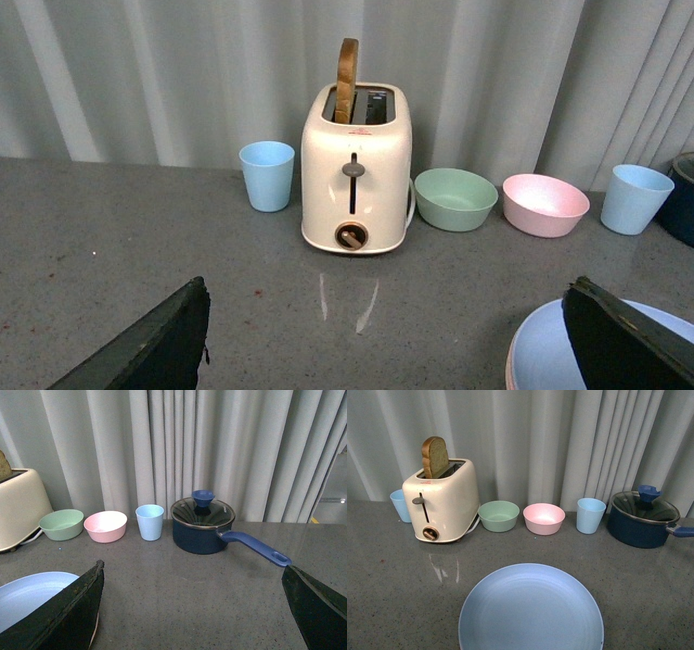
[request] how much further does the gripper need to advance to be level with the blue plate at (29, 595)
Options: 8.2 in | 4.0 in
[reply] 8.2 in
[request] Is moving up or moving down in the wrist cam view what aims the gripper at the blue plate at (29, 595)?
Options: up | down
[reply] down
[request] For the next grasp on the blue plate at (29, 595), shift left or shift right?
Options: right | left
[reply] left
